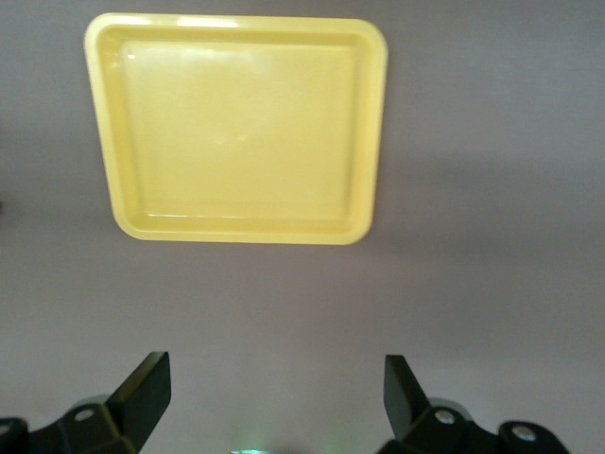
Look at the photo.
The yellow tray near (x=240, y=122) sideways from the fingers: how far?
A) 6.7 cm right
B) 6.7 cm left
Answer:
B
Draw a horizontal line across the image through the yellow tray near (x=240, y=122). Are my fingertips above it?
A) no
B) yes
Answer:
A
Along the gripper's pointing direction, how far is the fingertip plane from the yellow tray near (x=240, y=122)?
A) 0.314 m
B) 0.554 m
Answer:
A
